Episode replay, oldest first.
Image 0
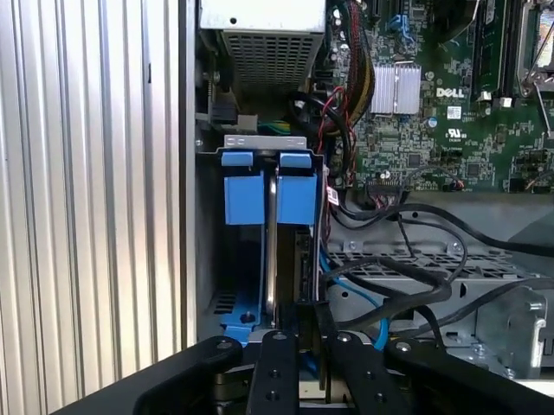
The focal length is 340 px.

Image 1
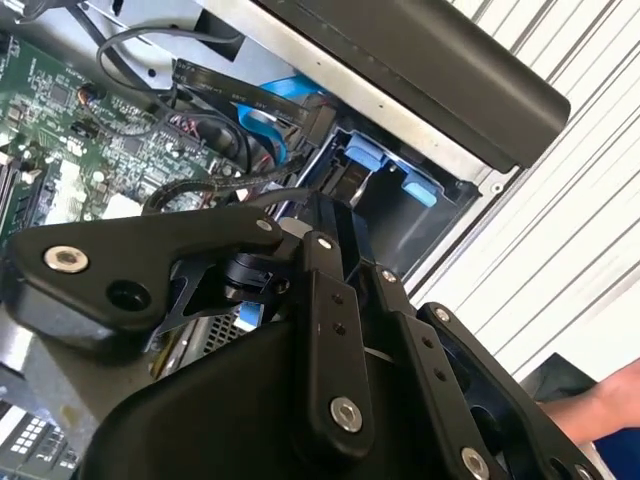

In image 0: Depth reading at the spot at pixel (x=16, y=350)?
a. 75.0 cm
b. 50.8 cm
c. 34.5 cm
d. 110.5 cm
c
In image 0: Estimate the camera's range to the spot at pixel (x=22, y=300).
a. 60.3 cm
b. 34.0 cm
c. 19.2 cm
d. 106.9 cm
b
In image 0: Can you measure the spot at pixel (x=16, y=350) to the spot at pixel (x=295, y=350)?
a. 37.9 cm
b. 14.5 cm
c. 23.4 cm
a
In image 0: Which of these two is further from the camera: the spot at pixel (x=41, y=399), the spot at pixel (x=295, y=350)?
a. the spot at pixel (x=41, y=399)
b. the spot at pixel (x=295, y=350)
a
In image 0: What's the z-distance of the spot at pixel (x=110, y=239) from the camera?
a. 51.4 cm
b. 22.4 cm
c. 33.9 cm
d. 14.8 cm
c
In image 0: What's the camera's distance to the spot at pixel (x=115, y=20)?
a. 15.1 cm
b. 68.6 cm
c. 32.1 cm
c
